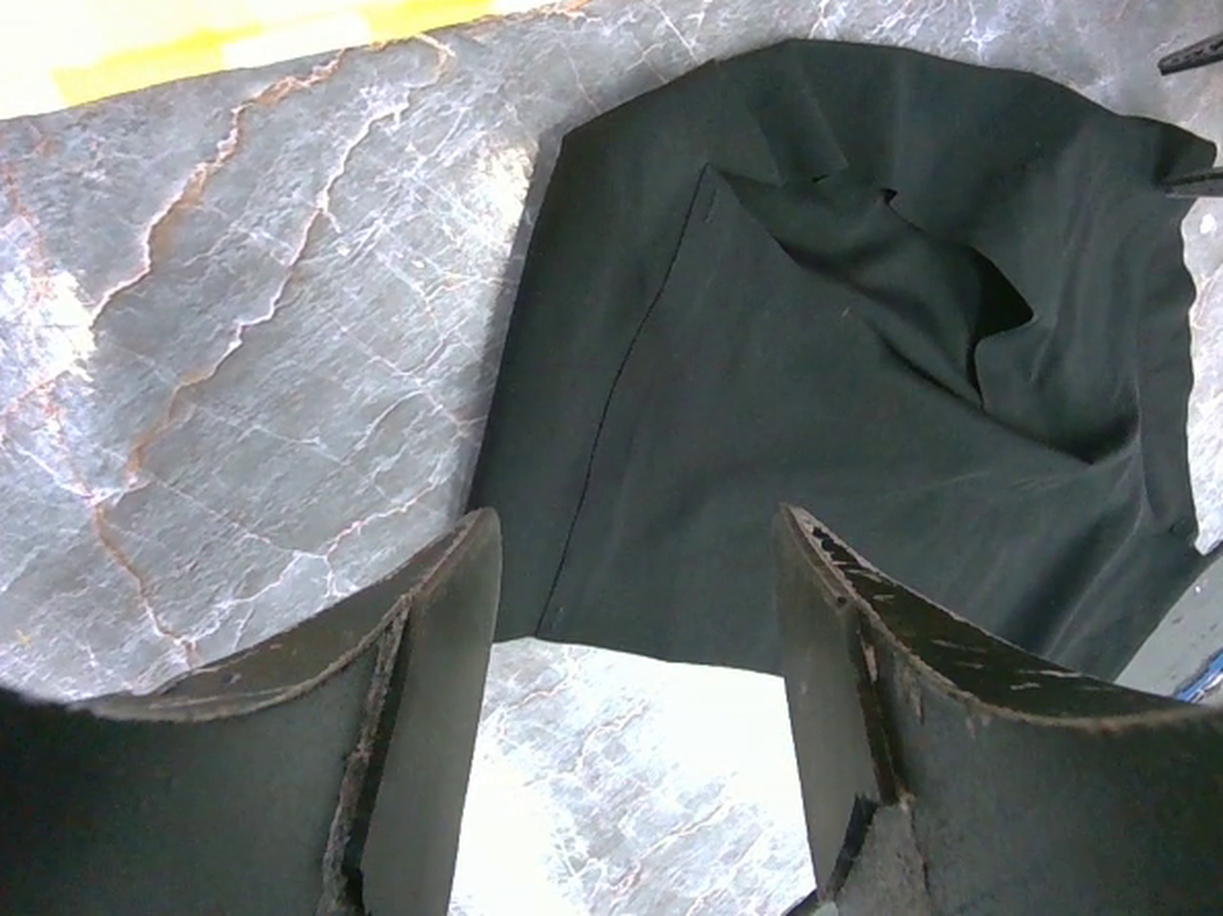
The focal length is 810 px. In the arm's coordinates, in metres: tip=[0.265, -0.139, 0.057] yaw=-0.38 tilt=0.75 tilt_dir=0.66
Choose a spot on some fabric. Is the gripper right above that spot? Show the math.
Fabric: pixel (871, 287)
Going straight down, the gripper lands at: (549, 459)
Error right in the image ≈ 0.094 m
Error up in the image ≈ 0.037 m
Image right, in the arm's axes = (cos(yaw), sin(yaw)) = (cos(-0.38), sin(-0.38)) = (0.929, -0.371)
Image up, in the arm's axes = (-sin(yaw), cos(yaw)) = (0.371, 0.929)
Move = error right × image right + error up × image up = 0.094 × (0.929, -0.371) + 0.037 × (0.371, 0.929) = (0.101, -0.001) m
Goal = tip + move = (0.265, -0.139) + (0.101, -0.001) = (0.366, -0.140) m
Distance to move = √(0.101² + (-0.001)²) = 0.101 m
Lined up (within 0.02 m)? 0.101 ≥ 0.02, so no
